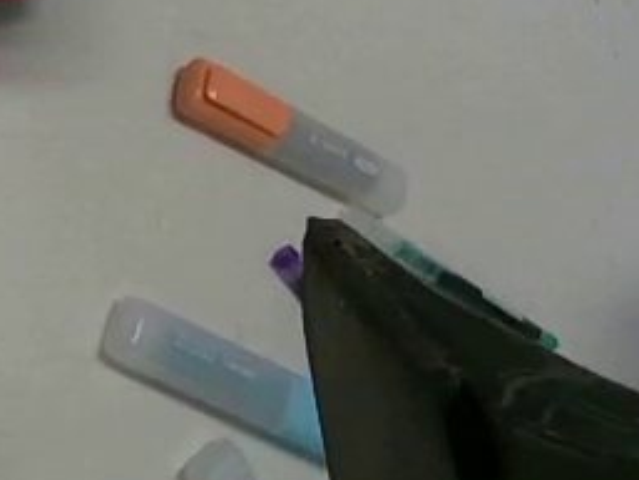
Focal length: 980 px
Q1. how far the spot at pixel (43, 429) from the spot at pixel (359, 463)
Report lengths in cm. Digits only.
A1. 22.0

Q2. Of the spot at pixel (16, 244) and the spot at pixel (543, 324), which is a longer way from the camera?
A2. spot at pixel (543, 324)

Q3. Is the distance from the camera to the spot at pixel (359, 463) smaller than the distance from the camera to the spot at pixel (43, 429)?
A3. Yes.

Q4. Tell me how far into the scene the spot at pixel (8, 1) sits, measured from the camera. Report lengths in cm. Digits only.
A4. 32.4

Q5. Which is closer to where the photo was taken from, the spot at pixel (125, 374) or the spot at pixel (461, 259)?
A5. spot at pixel (125, 374)

